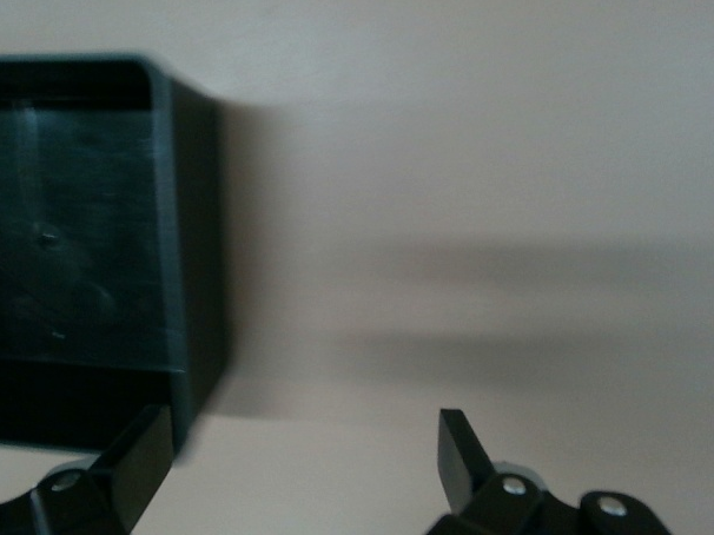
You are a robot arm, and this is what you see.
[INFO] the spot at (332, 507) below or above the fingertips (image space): below
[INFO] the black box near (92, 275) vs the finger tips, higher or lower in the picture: higher
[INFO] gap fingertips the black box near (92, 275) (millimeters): 258
